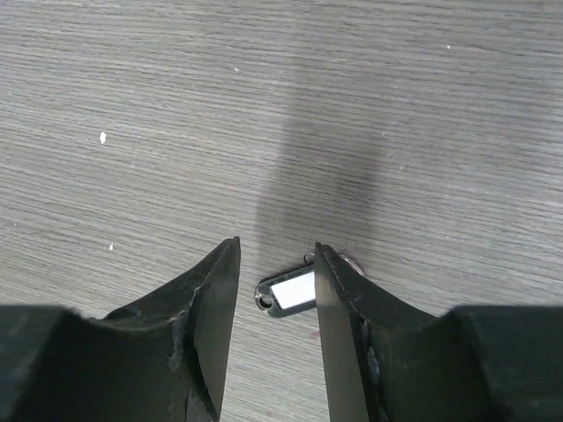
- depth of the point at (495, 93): 13.7 centimeters
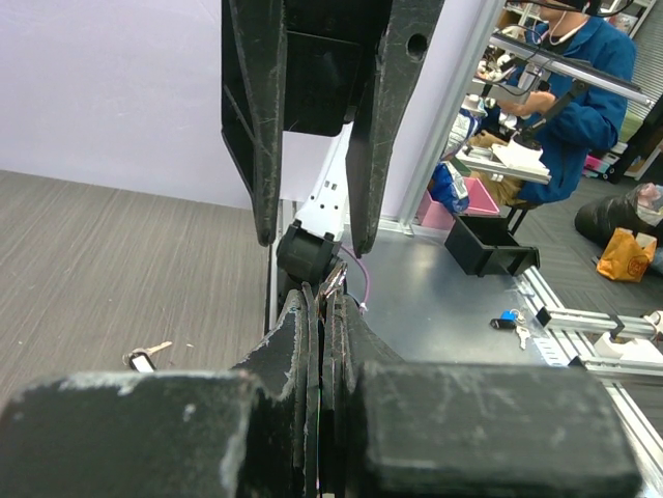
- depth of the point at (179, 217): 75.3 centimeters
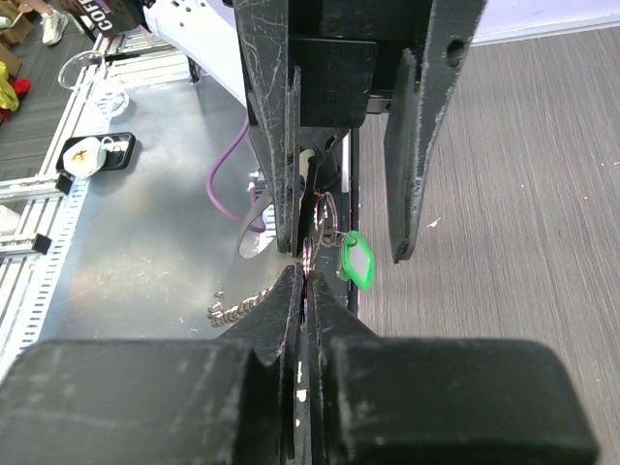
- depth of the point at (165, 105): 71.2 centimeters
